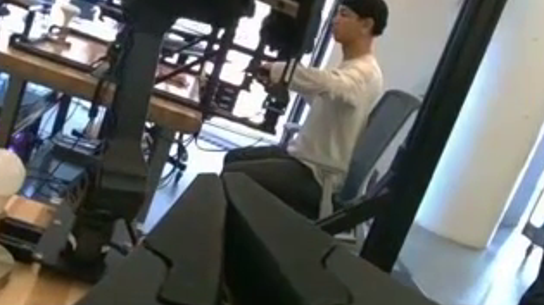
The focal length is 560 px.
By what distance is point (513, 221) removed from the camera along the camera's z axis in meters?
4.61

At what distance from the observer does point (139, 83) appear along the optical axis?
0.69 m

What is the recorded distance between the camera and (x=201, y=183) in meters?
0.10

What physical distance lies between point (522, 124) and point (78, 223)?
4.12 m

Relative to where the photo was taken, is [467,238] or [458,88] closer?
[458,88]

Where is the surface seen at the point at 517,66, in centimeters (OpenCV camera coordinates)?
(170.1, -62.3, 425.5)

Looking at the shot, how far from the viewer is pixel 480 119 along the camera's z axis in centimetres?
432.5

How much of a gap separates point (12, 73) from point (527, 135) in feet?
12.01

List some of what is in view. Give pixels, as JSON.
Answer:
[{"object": "person", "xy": [342, 83]}]

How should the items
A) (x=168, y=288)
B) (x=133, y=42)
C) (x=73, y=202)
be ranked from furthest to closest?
(x=73, y=202) → (x=133, y=42) → (x=168, y=288)

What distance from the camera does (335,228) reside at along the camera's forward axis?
754 mm

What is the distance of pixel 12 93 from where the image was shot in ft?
6.21

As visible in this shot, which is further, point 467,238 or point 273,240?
point 467,238

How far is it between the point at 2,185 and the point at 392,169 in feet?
1.59

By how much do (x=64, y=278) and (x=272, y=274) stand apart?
2.306 ft

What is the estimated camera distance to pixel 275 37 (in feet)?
1.28

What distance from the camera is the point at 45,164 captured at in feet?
8.98

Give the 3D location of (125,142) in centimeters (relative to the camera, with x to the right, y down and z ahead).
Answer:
(-19.0, -1.3, 70.3)
